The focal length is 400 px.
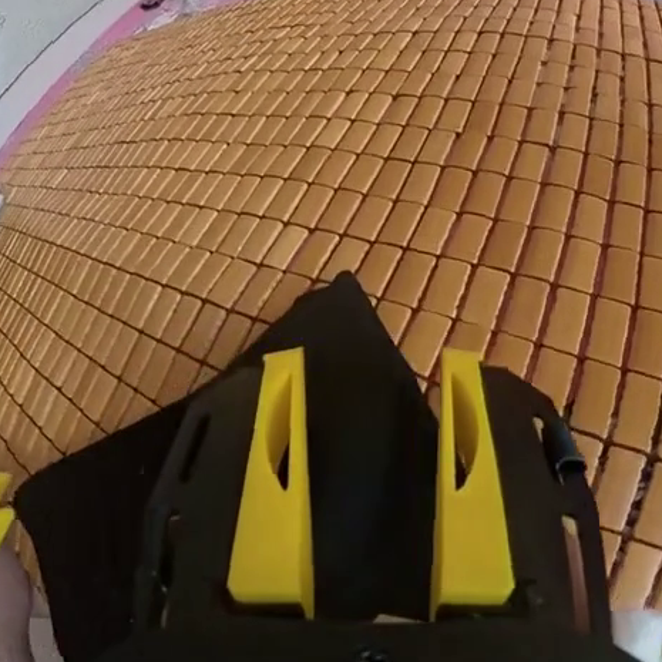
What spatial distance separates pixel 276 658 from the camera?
0.043m

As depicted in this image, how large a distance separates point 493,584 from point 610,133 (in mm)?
306

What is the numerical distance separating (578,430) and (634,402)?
0.033m

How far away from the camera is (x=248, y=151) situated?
1.111 ft

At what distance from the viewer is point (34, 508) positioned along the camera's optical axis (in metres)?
0.248

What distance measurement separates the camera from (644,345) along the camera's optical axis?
16.4 centimetres

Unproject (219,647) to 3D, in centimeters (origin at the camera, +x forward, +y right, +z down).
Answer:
(4.4, -1.7, 4.4)

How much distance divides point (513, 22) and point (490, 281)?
12.56 inches

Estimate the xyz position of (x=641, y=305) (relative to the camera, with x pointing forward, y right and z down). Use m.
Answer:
(0.173, 0.165, -0.016)

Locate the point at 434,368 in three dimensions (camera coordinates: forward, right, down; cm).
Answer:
(20.3, 5.4, 1.9)

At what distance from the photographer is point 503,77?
280 mm

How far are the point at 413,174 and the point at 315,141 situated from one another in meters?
0.098

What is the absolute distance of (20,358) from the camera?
0.340 m

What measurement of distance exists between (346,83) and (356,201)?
158 millimetres

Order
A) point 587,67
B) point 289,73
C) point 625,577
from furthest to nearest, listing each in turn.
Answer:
point 289,73 > point 587,67 > point 625,577

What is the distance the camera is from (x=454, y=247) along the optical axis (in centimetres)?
22.9

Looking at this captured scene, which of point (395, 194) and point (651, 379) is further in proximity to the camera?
point (395, 194)

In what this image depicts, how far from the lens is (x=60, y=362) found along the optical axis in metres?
0.311

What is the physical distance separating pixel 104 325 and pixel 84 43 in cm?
105.5

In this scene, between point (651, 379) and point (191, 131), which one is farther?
point (191, 131)

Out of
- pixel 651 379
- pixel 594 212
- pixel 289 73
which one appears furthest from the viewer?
pixel 289 73

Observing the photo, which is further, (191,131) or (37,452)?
(191,131)

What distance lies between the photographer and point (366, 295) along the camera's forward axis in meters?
0.234
